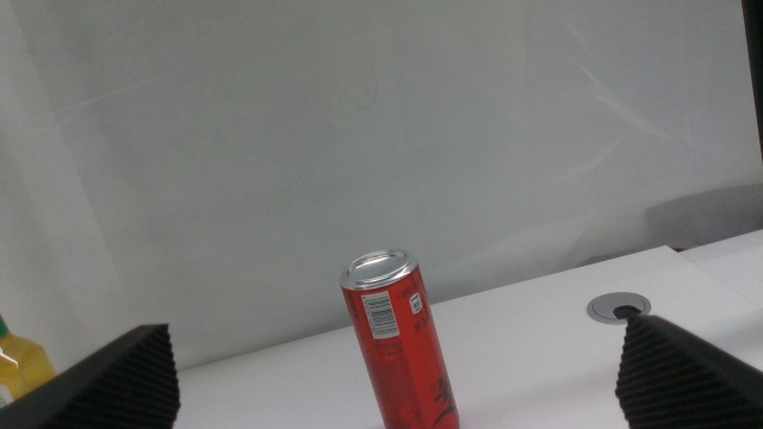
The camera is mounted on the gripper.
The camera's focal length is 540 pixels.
### If you stood in front of the camera looking at it, would the round grey grommet be on your left?
A) yes
B) no
A) yes

### If the round grey grommet slid sideways at a constant speed, which way, right or left, would get it out of the photo sooner?
A) left
B) right
B) right

